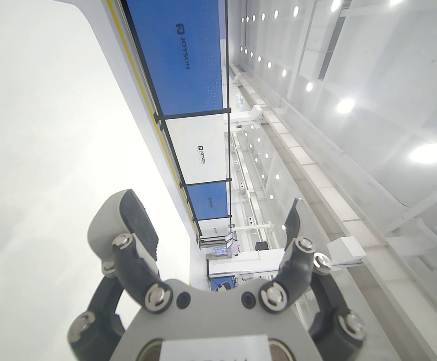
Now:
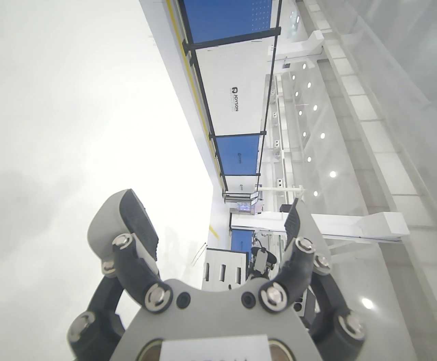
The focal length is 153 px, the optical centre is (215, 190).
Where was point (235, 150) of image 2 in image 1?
[205, 196]
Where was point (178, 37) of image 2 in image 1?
[149, 110]
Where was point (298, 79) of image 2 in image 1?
[250, 135]
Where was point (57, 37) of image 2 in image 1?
[86, 161]
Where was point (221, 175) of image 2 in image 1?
[193, 221]
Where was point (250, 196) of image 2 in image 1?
[225, 238]
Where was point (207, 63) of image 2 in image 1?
[175, 128]
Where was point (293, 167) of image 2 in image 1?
[260, 205]
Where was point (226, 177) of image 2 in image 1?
[199, 222]
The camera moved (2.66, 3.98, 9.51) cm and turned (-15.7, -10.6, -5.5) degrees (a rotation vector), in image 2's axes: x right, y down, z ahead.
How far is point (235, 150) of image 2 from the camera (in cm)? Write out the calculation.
In image 1: (205, 196)
Lens distortion: small
With the camera's turn undone = (205, 196) rotated by (15.7, 10.6, 5.5) degrees = (235, 154)
Disparity in y = 154 − 150 = 4 px, too small to triangulate
Estimated depth ≈ 317.5 cm
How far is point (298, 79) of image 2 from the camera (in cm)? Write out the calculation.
In image 1: (250, 135)
Lens distortion: small
With the camera's turn undone = (250, 135) rotated by (15.7, 10.6, 5.5) degrees = (299, 81)
Disparity in y = 81 − 79 = 2 px, too small to triangulate
Estimated depth ≈ 655.2 cm
